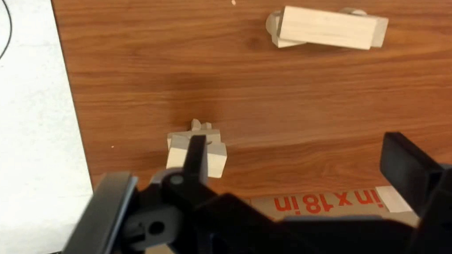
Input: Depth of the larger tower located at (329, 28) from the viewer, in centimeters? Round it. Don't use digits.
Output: thirty centimetres
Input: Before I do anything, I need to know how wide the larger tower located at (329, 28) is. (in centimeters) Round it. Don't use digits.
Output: three centimetres
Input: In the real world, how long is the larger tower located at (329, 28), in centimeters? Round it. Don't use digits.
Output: twelve centimetres
